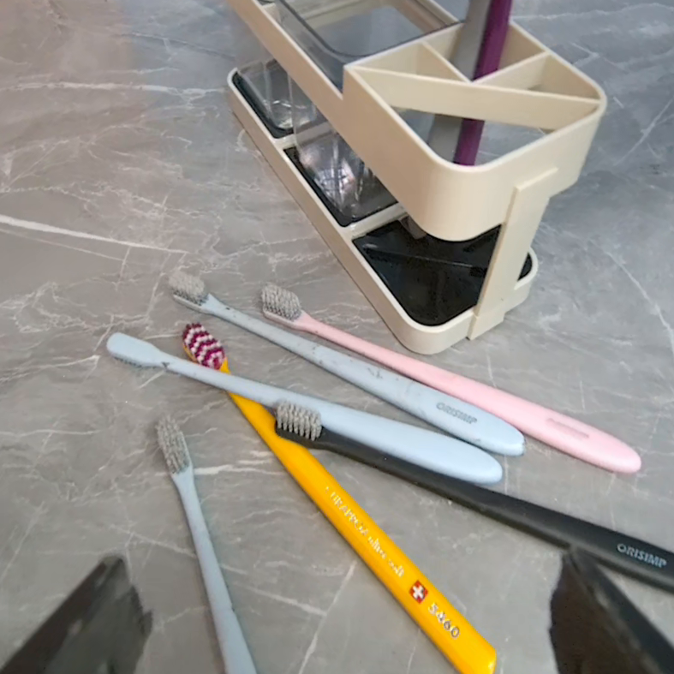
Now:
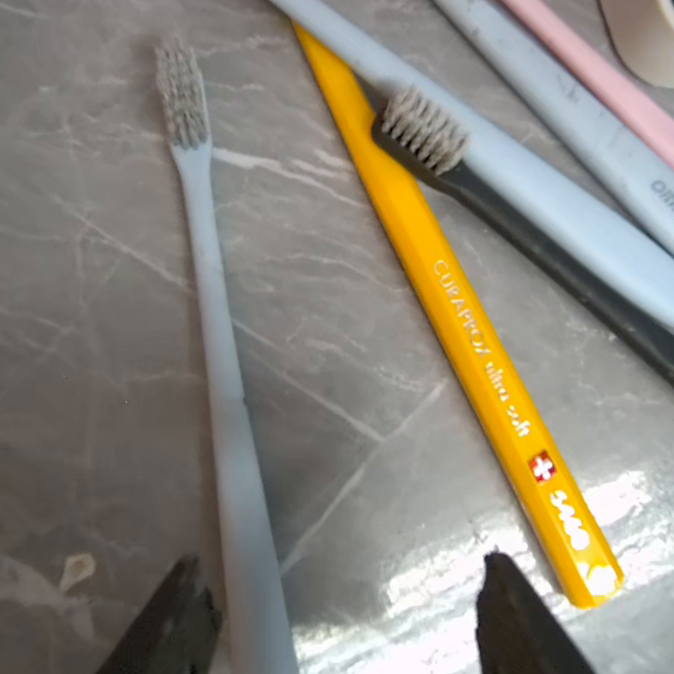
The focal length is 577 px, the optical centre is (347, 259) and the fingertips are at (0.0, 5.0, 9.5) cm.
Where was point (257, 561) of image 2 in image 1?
out of view
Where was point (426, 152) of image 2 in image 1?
[301, 431]
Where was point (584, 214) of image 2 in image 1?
[406, 435]
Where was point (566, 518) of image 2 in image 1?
[444, 622]
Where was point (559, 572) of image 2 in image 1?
[454, 663]
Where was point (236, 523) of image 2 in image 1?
out of view
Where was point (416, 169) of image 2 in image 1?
[303, 442]
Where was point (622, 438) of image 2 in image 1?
[476, 564]
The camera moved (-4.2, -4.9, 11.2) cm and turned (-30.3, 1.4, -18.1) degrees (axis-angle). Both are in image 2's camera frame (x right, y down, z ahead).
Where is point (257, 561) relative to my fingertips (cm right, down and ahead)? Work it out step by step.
Match in image 1: out of view, so can't triangulate
Estimated depth: about 12.2 cm
Right of the camera: about -1.9 cm
Down from the camera: about 6.0 cm
Offset = (right, down, depth) - fingertips = (-1.9, 6.0, 12.2) - (0.0, 5.0, 9.5) = (-1.9, 1.0, 2.7) cm
If I closed now, would that point be between the fingertips? no
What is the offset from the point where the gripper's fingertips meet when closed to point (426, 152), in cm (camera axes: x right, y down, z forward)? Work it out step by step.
Match in image 1: (301, 431)
Lens distortion: small
Corrected for the turn = (301, 431) rotated by (30.3, -1.4, 18.1) degrees = (285, 98)
Disparity in x = 285 - 426 = -141 px
Pixels from centre = 285 - 347 = -62 px
Depth = (focal length * move right - pixels from centre * move ahead) / disparity = (577 * (-4.2) - (-62) * 11.2) / (-141) = (-2423.4 - (-694.4)) / (-141) = -1729 / (-141) = 12.3 cm
Right of the camera: about 1.7 cm
Down from the camera: about -2.1 cm
Offset = (right, down, depth) - fingertips = (1.7, -2.1, 12.3) - (0.0, 5.0, 9.5) = (1.7, -7.1, 2.8) cm
If I closed now, would that point be between the fingertips? no
